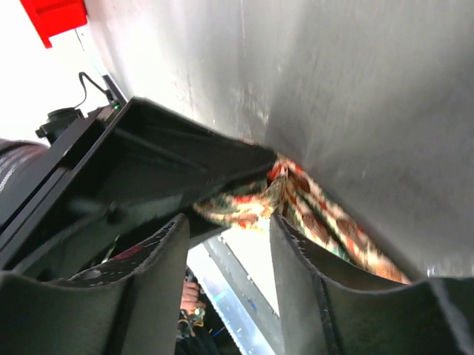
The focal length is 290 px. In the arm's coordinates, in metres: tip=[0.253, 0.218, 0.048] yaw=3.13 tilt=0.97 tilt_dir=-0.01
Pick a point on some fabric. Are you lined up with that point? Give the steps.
Fabric: at (289, 191)
Spot straight below the gripper: (229, 219)
Gap right in the picture ~ 0.008 m
Gap up in the picture ~ 0.008 m
Picture right, in the arm's axes = (cos(yaw), sin(yaw)) = (cos(3.13), sin(3.13)) = (-1.000, 0.012)
Picture up, in the arm's axes = (-sin(yaw), cos(yaw)) = (-0.012, -1.000)
Move = gap right * picture right + gap up * picture up = 0.008 * (-1.000, 0.012) + 0.008 * (-0.012, -1.000) = (-0.008, -0.008) m
Target = tip + move = (0.253, 0.218) + (-0.008, -0.008) = (0.245, 0.210) m
Length of the move = sqrt((-0.008)**2 + (-0.008)**2) = 0.011 m
Lined up (within 0.02 m)? 0.011 < 0.02, so yes
